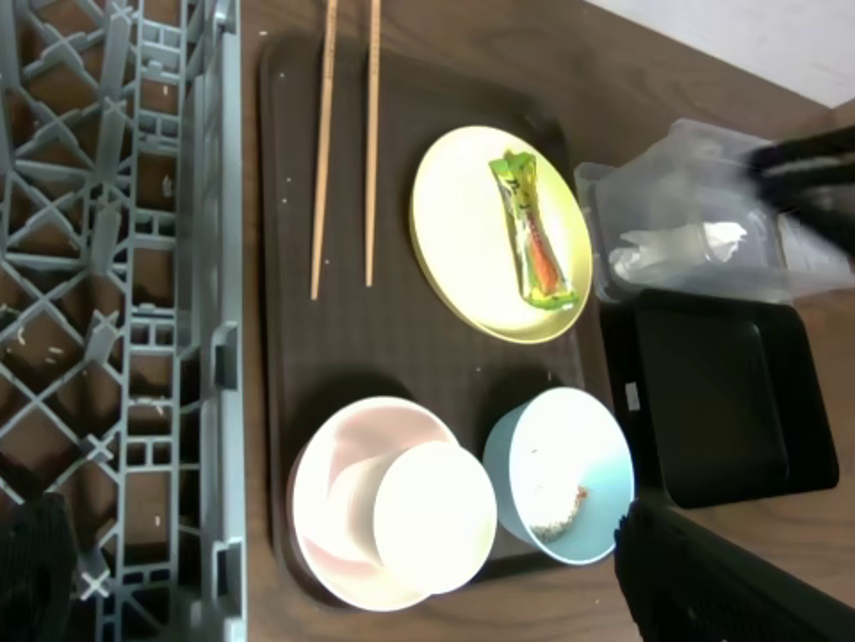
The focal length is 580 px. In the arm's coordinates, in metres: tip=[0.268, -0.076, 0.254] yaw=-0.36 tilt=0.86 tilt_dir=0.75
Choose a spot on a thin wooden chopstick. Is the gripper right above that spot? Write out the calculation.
Thin wooden chopstick: pixel (330, 29)
Going straight down, the gripper lands at: (130, 504)
Error right in the picture ~ 0.108 m
Error up in the picture ~ 0.355 m
Picture right, in the arm's axes = (cos(yaw), sin(yaw)) = (cos(-0.36), sin(-0.36)) = (0.936, -0.352)
Picture up, in the arm's axes = (-sin(yaw), cos(yaw)) = (0.352, 0.936)
Move = error right * picture right + error up * picture up = 0.108 * (0.936, -0.352) + 0.355 * (0.352, 0.936) = (0.226, 0.294) m
Target = tip + move = (0.268, -0.076) + (0.226, 0.294) = (0.494, 0.218) m
Length of the move = sqrt(0.226**2 + 0.294**2) = 0.371 m
Lined up (within 0.02 m)? 0.371 >= 0.02, so no
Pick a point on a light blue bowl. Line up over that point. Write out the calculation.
Light blue bowl: pixel (563, 421)
Going straight down, the gripper lands at: (130, 504)
Error right in the picture ~ 0.303 m
Error up in the picture ~ 0.061 m
Picture right, in the arm's axes = (cos(yaw), sin(yaw)) = (cos(-0.36), sin(-0.36)) = (0.936, -0.352)
Picture up, in the arm's axes = (-sin(yaw), cos(yaw)) = (0.352, 0.936)
Move = error right * picture right + error up * picture up = 0.303 * (0.936, -0.352) + 0.061 * (0.352, 0.936) = (0.305, -0.050) m
Target = tip + move = (0.268, -0.076) + (0.305, -0.050) = (0.573, -0.126) m
Length of the move = sqrt(0.305**2 + (-0.050)**2) = 0.309 m
Lined up before the move (within 0.02 m)? 0.309 >= 0.02, so no
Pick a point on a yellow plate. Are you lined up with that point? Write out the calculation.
Yellow plate: pixel (460, 239)
Going straight down, the gripper lands at: (130, 504)
Error right in the picture ~ 0.230 m
Error up in the picture ~ 0.204 m
Picture right, in the arm's axes = (cos(yaw), sin(yaw)) = (cos(-0.36), sin(-0.36)) = (0.936, -0.352)
Picture up, in the arm's axes = (-sin(yaw), cos(yaw)) = (0.352, 0.936)
Move = error right * picture right + error up * picture up = 0.230 * (0.936, -0.352) + 0.204 * (0.352, 0.936) = (0.287, 0.110) m
Target = tip + move = (0.268, -0.076) + (0.287, 0.110) = (0.555, 0.034) m
Length of the move = sqrt(0.287**2 + 0.110**2) = 0.307 m
Lined up (within 0.02 m)? 0.307 >= 0.02, so no
